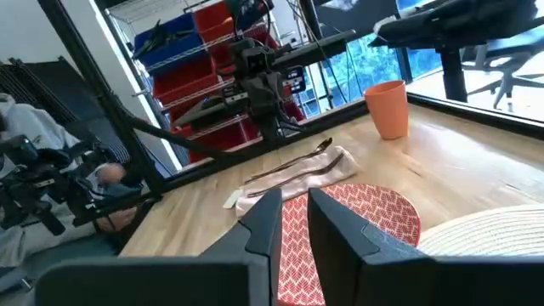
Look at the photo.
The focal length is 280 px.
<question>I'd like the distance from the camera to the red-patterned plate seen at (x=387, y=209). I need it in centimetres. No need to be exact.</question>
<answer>Depth: 35 centimetres.</answer>
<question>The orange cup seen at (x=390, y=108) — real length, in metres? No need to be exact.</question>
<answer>My estimate is 0.12 metres.</answer>
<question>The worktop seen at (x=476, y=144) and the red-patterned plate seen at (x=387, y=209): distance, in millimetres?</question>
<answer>Around 200 millimetres.</answer>
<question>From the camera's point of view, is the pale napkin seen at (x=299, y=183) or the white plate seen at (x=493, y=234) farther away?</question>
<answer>Farther: the pale napkin</answer>
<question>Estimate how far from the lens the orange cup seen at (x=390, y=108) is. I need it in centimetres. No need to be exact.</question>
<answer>Approximately 52 centimetres.</answer>
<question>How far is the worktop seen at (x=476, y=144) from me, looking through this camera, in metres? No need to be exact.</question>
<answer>Its depth is about 0.42 metres.</answer>
